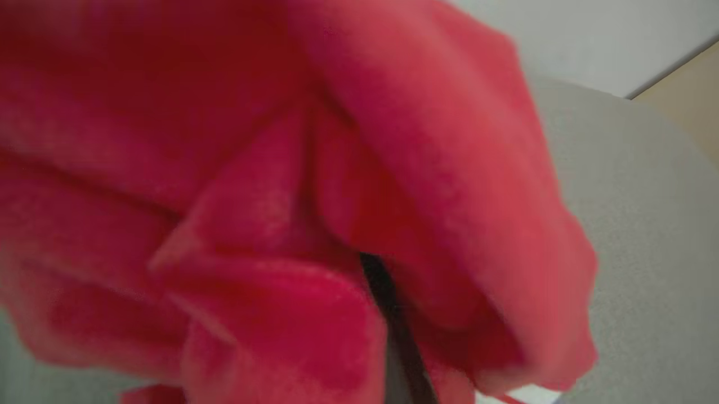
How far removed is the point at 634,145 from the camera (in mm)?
261

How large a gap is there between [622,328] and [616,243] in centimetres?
5.9

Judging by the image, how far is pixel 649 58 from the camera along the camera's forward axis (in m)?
0.569

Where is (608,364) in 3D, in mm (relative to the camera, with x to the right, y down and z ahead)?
(128, 83, 129)

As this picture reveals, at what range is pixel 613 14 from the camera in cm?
48.7

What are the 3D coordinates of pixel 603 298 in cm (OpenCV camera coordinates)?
(14.0, 5.5, 14.9)

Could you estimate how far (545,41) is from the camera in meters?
0.532

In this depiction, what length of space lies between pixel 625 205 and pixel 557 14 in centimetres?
45.9

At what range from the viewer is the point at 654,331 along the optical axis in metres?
0.150

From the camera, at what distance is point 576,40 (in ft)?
1.737

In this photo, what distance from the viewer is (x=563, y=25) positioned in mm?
504

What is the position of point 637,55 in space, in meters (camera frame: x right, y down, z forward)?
(0.576, -0.307, 0.561)

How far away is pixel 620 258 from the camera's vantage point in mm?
169

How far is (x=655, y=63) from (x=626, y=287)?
72.7 cm

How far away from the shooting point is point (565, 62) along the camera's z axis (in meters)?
0.573
